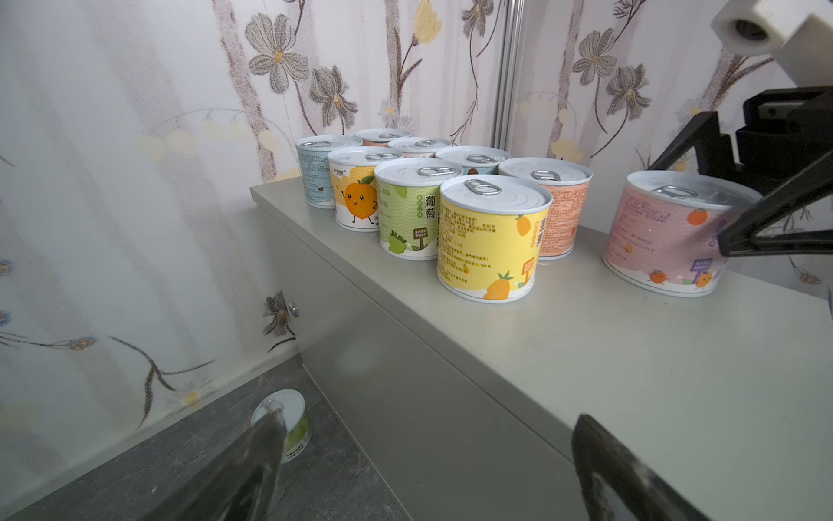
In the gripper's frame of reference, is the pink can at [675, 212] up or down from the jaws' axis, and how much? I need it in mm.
up by 30 mm

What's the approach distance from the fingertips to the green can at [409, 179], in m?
0.162 m

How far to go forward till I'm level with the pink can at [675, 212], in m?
0.110 m

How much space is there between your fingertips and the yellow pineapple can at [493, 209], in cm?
11.5 cm

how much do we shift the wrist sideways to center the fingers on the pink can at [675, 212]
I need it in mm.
right by 158 mm

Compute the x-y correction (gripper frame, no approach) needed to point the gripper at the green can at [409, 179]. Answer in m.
left by 0.010 m and up by 0.038 m

